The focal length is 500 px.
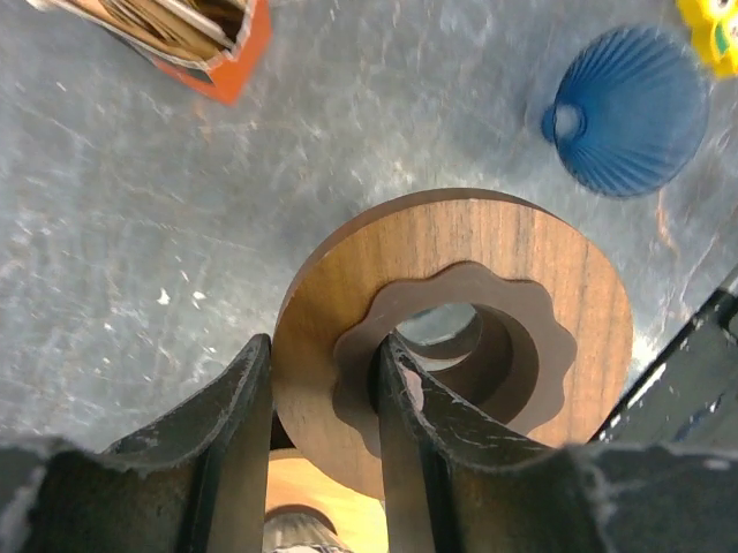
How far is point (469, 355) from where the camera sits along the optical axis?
0.17 metres

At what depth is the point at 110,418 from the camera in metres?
0.36

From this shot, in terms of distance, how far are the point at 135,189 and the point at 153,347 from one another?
4.53 inches

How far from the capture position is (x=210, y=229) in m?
0.35

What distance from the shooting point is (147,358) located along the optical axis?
0.36 meters

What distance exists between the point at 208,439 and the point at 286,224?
11.49 inches

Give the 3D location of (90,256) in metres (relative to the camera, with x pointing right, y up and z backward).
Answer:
(-0.196, 0.014, -0.336)

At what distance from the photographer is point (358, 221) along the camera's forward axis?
12.7cm

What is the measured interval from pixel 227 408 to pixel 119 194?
295mm

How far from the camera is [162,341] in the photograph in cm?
35.7

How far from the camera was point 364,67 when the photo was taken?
34.1cm

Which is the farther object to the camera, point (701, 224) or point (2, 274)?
point (701, 224)

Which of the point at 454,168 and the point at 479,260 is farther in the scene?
the point at 454,168

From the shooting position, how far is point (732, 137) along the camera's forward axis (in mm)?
398

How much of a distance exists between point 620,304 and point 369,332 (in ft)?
0.21

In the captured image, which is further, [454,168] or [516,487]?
[454,168]

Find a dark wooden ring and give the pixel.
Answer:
(481, 312)

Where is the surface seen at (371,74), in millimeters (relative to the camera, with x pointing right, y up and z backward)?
(1, 139, -343)
